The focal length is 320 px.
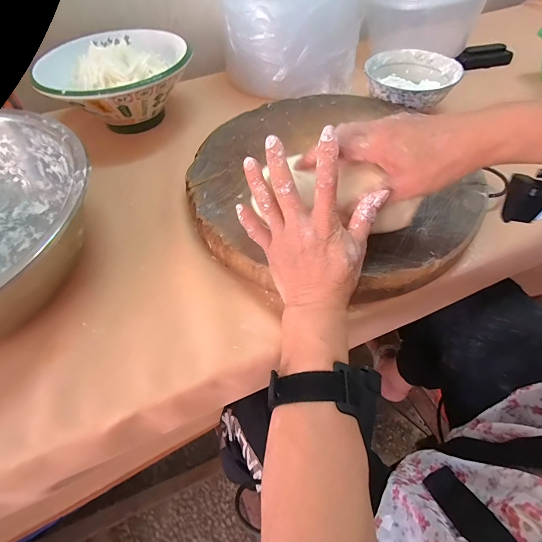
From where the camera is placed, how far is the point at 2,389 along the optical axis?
283 millimetres

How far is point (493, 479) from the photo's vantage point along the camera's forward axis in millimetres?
271

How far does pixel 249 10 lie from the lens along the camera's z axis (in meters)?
0.497

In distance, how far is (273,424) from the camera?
0.742 ft

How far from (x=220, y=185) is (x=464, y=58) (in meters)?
0.597

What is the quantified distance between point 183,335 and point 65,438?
0.404 ft

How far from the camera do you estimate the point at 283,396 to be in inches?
9.17

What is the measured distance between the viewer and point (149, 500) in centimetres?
75.0

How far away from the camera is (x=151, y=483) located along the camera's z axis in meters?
0.847

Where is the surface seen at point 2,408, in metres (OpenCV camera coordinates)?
(-0.231, 0.119, 0.275)

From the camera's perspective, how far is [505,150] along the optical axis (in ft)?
0.749

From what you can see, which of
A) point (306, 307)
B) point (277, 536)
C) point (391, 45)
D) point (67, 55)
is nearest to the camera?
point (277, 536)

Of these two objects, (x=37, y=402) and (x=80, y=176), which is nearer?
(x=37, y=402)

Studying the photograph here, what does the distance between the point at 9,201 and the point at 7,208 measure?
0.036ft

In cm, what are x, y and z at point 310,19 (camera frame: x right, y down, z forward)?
(6.2, -39.8, 50.7)

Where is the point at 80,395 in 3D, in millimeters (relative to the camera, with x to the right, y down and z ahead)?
(-169, 110, 284)

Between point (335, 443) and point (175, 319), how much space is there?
0.191m

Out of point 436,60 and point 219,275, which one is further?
point 436,60

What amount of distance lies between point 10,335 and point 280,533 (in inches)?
11.93

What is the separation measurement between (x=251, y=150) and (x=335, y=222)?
0.732ft

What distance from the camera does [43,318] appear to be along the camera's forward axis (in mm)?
329

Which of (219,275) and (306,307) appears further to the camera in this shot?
(219,275)

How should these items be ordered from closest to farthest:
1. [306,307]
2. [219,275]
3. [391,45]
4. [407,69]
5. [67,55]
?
[306,307]
[219,275]
[67,55]
[407,69]
[391,45]
